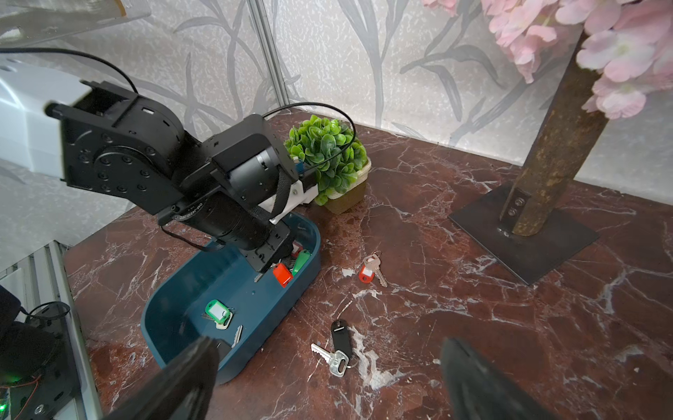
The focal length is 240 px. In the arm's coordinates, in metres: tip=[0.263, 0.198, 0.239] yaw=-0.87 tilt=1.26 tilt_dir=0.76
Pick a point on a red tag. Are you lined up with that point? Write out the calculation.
Red tag: pixel (365, 276)
Spot straight below the gripper: below the picture
Gap right in the picture ≈ 0.013 m
Gap up in the picture ≈ 0.162 m
Picture right, in the arm's axes = (cos(yaw), sin(yaw)) = (cos(-0.87), sin(-0.87)) = (0.645, -0.764)
Picture up, in the arm's axes = (-sin(yaw), cos(yaw)) = (0.764, 0.645)
Move = gap right · picture right + gap up · picture up = 0.013 · (0.645, -0.764) + 0.162 · (0.764, 0.645) = (0.132, 0.095) m
New position = tip + move = (0.263, 0.198) + (0.132, 0.095) = (0.395, 0.293) m
Length of the move = √(0.132² + 0.095²) = 0.163 m
Lined up (within 0.02 m)? 0.163 ≥ 0.02, so no
